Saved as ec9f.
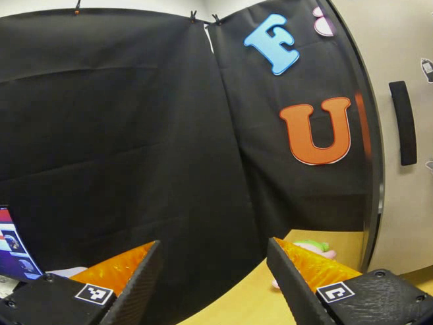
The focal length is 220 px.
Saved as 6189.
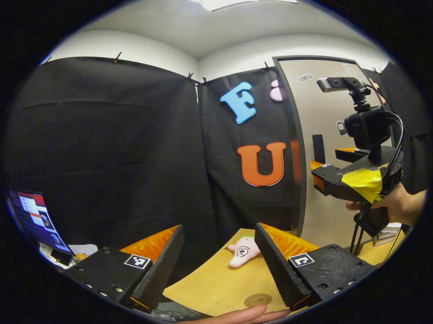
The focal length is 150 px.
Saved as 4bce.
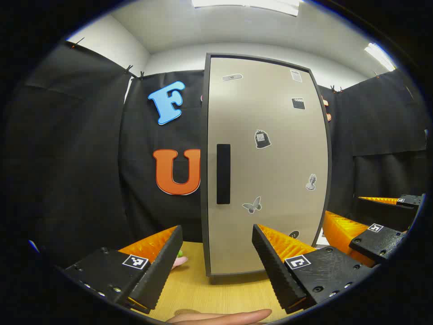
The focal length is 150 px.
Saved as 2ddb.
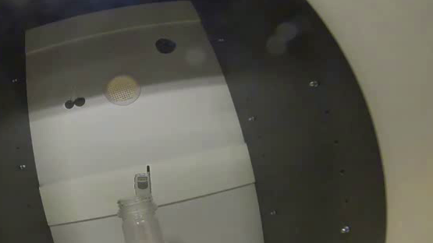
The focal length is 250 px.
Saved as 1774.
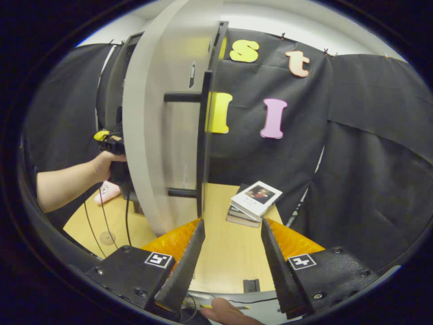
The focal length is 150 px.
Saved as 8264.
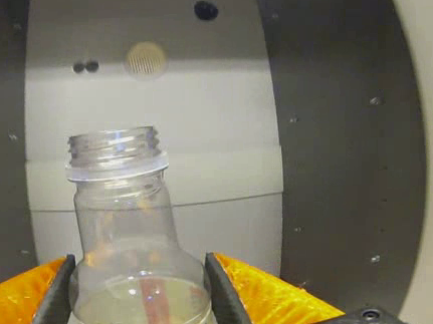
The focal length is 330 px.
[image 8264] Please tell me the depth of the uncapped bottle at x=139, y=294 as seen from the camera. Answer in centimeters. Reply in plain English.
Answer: 11cm from the camera.
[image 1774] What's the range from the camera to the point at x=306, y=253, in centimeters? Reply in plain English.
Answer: Close to 6cm.
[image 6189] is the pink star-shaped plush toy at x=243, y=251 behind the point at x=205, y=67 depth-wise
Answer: No
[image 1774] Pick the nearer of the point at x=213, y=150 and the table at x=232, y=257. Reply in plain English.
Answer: It's the table at x=232, y=257.
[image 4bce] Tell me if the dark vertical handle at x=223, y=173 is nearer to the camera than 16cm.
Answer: No
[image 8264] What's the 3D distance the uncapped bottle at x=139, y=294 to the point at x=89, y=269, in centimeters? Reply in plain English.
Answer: Looks like 2cm.
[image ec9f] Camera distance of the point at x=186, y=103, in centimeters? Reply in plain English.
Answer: Depth: 88cm.
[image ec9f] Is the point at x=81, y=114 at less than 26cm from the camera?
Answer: No
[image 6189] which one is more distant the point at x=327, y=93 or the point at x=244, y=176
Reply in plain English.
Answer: The point at x=244, y=176 is the more distant one.
